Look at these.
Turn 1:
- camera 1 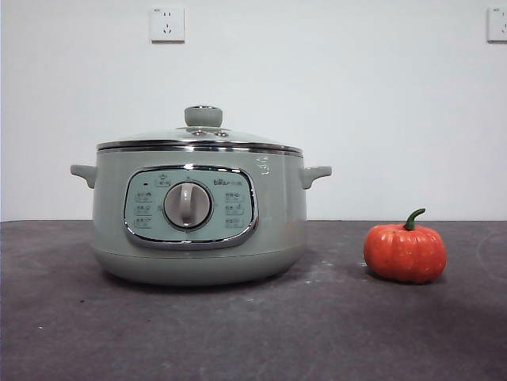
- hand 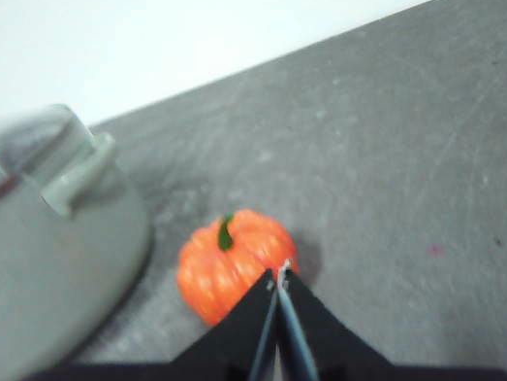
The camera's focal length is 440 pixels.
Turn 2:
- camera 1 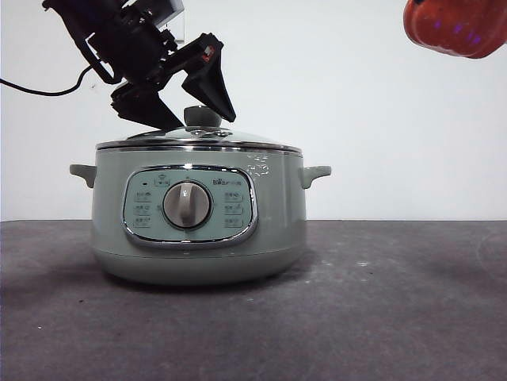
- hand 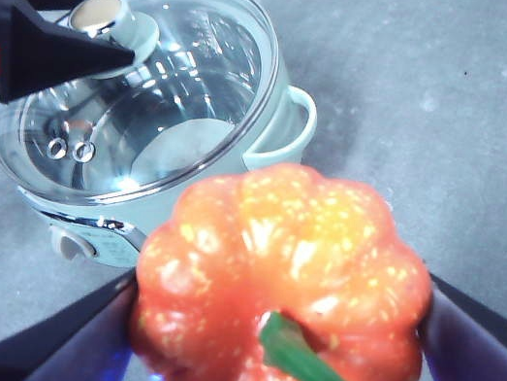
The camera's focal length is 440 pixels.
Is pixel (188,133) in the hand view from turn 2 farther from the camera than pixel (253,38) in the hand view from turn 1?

Nope.

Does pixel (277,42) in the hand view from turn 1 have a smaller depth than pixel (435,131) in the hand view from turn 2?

Nope.

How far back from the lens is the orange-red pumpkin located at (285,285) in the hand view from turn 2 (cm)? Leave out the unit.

9.4

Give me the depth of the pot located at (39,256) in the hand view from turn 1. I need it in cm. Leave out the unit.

30.5

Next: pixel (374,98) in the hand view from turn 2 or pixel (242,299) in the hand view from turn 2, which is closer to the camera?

pixel (242,299) in the hand view from turn 2

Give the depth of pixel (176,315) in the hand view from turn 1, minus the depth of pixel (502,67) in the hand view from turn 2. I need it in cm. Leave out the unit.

-11.4

